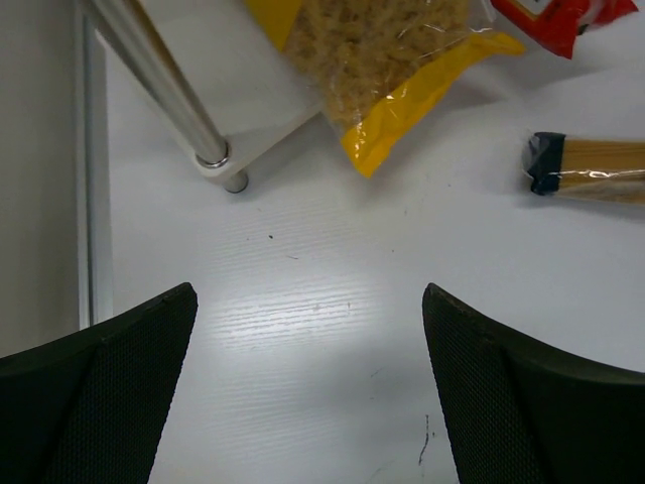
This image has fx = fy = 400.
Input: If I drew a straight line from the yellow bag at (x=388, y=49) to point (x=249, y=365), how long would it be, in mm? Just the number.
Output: 284
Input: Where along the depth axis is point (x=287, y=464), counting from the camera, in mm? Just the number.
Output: 331
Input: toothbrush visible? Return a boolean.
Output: false
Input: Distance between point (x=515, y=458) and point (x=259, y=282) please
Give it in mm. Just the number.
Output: 306
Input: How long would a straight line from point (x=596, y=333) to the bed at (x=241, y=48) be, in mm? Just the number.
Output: not in frame
